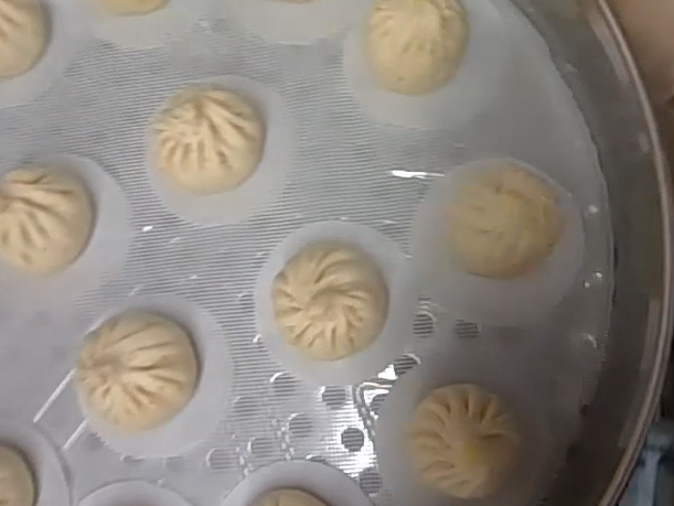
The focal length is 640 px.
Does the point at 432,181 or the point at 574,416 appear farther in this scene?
the point at 432,181

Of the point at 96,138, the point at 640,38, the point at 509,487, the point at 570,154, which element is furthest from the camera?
the point at 96,138

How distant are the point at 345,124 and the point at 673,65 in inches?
7.35

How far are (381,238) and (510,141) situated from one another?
9.7 cm

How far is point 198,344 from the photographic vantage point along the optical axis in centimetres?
38.6

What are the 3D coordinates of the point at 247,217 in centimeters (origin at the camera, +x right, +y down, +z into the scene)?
(-5.6, -2.2, 40.6)

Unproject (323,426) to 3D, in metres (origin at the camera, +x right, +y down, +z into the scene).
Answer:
(-0.008, 0.103, 0.375)

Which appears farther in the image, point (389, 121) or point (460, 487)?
point (389, 121)

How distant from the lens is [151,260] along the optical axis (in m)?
0.407

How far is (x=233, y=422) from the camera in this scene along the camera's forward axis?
1.238 feet

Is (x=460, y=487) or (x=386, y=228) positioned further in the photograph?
(x=386, y=228)

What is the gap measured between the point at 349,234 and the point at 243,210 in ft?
0.228

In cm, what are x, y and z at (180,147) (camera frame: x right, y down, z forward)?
(-8.9, -5.9, 36.8)

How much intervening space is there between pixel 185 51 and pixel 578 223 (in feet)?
0.898

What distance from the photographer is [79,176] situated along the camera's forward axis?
16.29 inches

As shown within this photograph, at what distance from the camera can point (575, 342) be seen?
36.1 cm

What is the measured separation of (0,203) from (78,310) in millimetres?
81

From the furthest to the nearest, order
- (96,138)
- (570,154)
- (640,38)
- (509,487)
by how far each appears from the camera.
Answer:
(96,138), (570,154), (509,487), (640,38)

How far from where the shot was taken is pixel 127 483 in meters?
0.380

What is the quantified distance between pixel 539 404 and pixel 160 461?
227mm

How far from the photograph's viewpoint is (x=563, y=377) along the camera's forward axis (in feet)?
1.176

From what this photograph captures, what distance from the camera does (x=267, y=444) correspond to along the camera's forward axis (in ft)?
1.224

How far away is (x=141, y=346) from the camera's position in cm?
34.9
